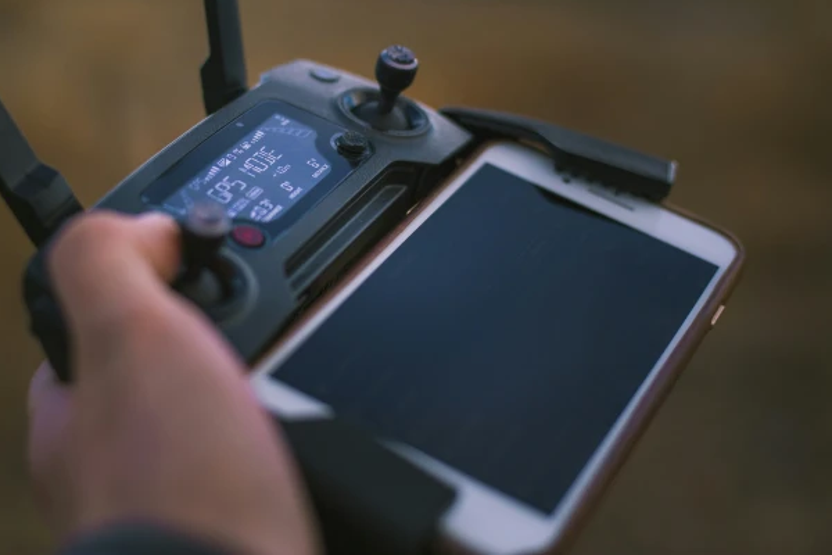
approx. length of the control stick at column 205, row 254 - 2.6 centimeters
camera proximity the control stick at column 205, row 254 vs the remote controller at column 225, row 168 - The control stick
